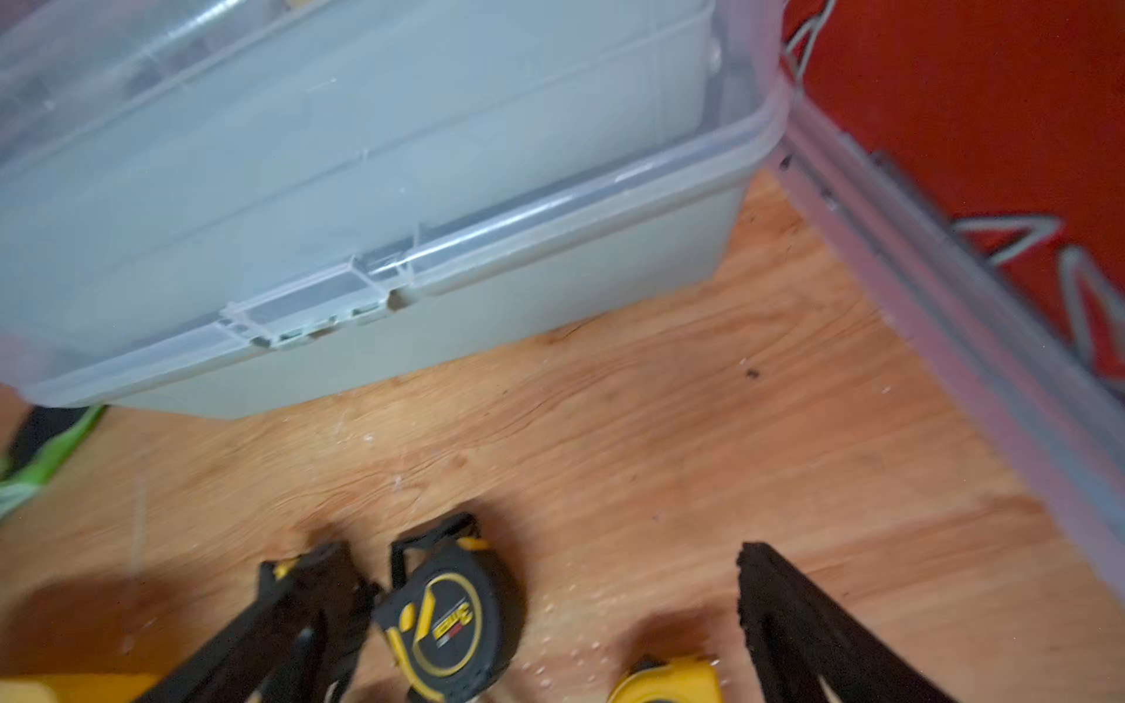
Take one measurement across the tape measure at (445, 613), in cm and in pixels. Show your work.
Real span ≈ 6.8 cm
Edge pixels: (388, 641), (515, 581)
Span in pixels = sqrt((515 - 388)^2 + (641 - 581)^2) = 140 px
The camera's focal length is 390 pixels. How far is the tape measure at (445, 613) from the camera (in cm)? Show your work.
Distance = focal length * real span / span in pixels = 390 * 6.8 / 140 = 18.9 cm
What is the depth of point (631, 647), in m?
0.195
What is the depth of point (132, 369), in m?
0.207
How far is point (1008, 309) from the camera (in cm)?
22.6
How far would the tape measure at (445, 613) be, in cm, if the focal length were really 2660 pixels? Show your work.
Distance = focal length * real span / span in pixels = 2660 * 6.8 / 140 = 129.2 cm
